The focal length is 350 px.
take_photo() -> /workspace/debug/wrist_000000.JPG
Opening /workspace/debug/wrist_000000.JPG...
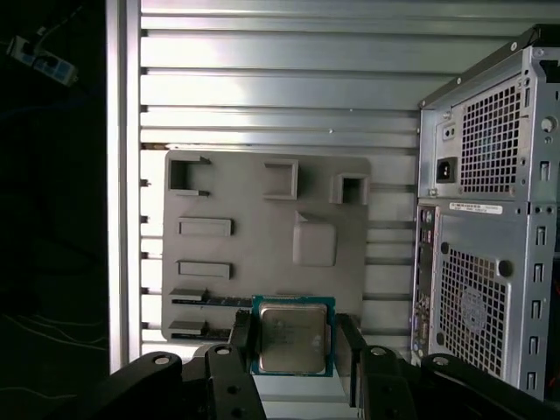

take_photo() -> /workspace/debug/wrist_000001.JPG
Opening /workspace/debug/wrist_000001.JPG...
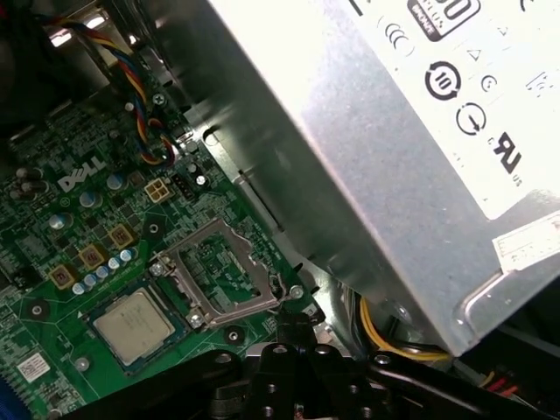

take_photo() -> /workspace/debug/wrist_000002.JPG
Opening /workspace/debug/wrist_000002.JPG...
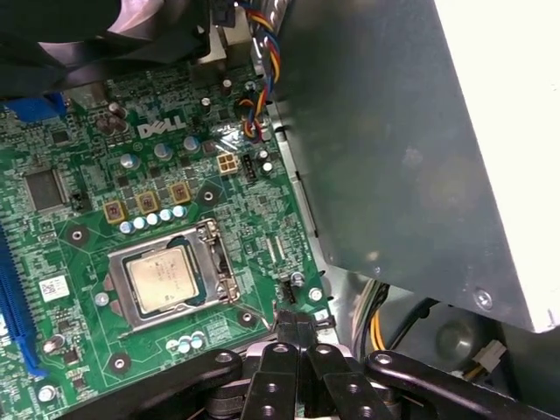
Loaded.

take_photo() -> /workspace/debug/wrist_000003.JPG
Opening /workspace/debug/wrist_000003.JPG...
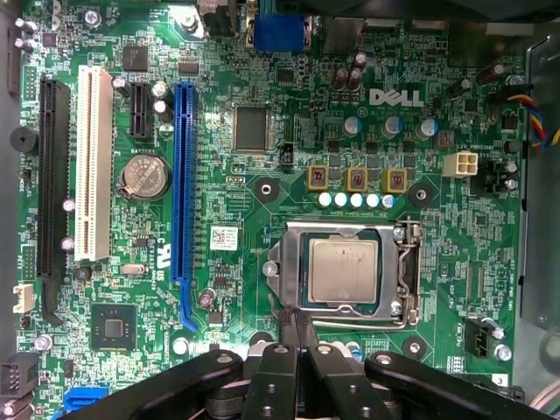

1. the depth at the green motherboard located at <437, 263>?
Approx. 169 mm
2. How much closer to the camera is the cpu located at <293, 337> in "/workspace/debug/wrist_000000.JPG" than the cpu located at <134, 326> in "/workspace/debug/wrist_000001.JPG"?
31 mm
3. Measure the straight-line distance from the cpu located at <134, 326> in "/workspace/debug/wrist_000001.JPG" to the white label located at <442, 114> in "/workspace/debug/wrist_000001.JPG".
Approx. 181 mm
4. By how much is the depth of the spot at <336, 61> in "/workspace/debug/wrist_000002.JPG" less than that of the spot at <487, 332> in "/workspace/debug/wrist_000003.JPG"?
31 mm
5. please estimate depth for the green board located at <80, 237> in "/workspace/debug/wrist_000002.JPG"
Approx. 190 mm
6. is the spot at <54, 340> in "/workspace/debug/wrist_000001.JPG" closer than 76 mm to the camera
No
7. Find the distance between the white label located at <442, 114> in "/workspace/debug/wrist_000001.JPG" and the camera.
Approx. 59 mm
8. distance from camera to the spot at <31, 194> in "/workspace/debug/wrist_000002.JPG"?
Approx. 185 mm
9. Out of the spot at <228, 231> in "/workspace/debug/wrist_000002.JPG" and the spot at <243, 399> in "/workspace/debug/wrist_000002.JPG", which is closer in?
The spot at <243, 399> in "/workspace/debug/wrist_000002.JPG"
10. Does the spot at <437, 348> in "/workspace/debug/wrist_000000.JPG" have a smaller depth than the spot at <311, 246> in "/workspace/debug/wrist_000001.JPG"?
No
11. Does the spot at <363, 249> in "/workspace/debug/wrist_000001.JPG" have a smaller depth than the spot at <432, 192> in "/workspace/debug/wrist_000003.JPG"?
Yes
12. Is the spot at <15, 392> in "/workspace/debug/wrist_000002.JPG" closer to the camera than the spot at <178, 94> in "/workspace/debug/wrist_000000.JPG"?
Yes
